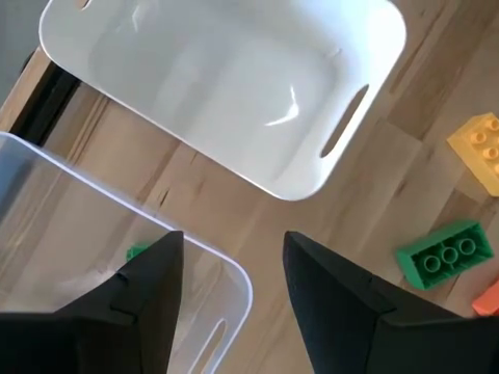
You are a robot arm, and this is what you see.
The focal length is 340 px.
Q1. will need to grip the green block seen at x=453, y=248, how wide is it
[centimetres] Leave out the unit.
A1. 3.7

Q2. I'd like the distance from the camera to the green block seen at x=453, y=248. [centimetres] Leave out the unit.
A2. 27.1

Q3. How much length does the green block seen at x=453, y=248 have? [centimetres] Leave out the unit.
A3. 6.9

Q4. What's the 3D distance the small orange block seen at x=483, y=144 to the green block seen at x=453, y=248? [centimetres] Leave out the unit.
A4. 8.8

